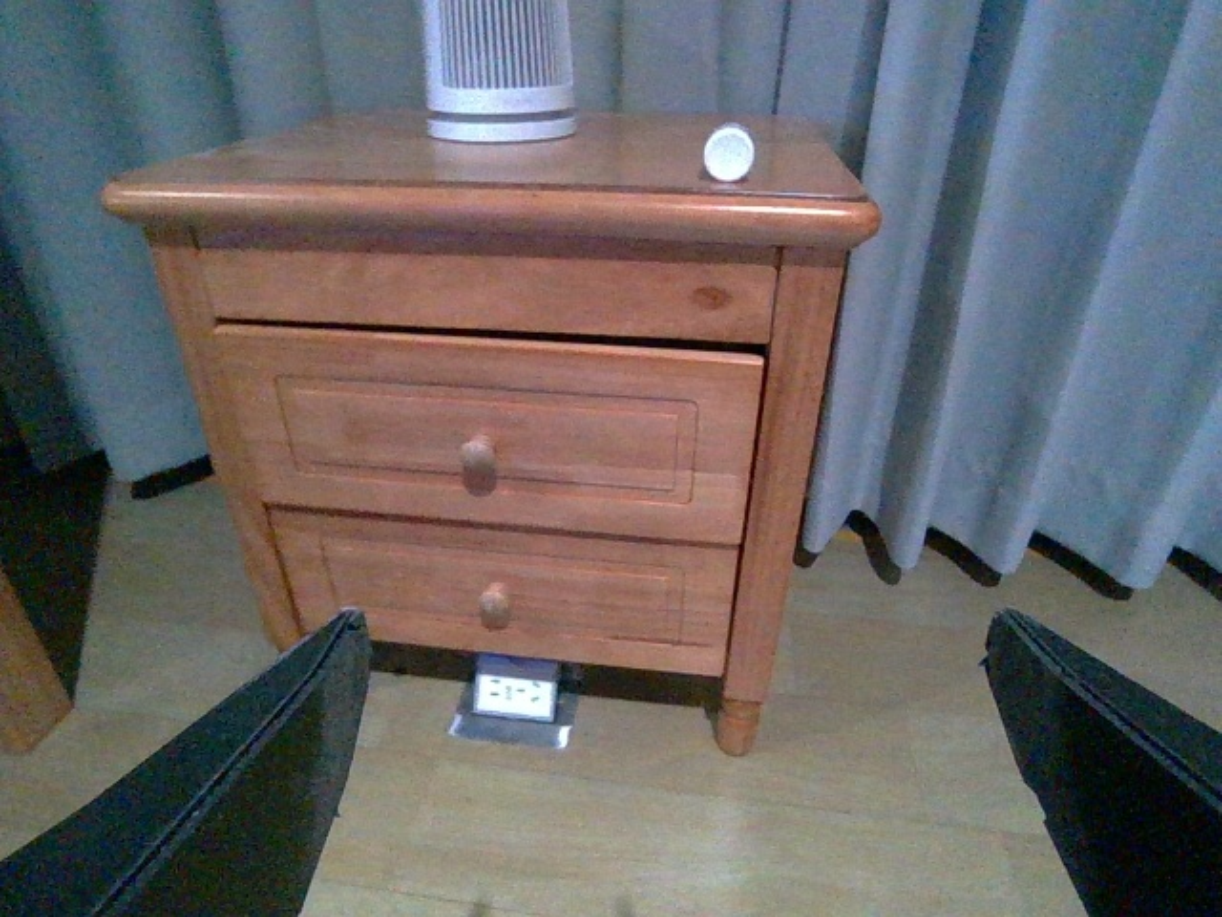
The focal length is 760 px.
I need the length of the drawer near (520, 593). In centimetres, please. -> around 37.4 cm
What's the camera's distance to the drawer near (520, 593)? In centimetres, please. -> It's roughly 62.3 cm from the lens.
